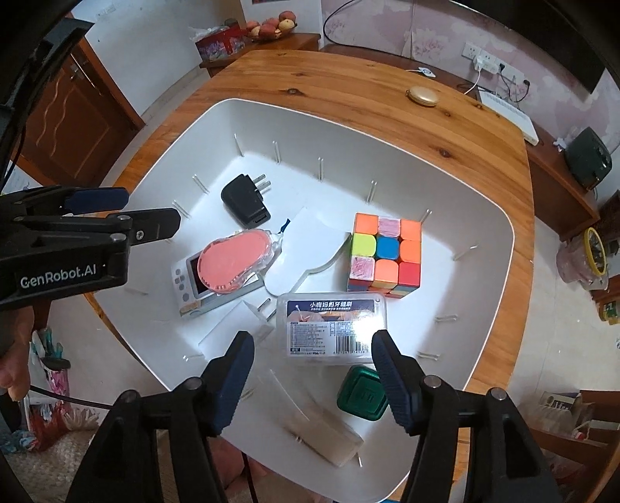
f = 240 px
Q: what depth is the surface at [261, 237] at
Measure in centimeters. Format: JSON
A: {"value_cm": 18.9}
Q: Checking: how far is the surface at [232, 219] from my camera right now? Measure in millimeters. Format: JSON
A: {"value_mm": 240}
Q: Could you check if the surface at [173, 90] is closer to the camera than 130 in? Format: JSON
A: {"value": true}
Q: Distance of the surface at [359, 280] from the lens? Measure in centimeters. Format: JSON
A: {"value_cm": 16.4}
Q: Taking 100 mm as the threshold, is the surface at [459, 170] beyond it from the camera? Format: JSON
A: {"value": true}
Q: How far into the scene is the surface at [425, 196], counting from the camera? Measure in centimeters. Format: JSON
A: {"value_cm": 18.0}
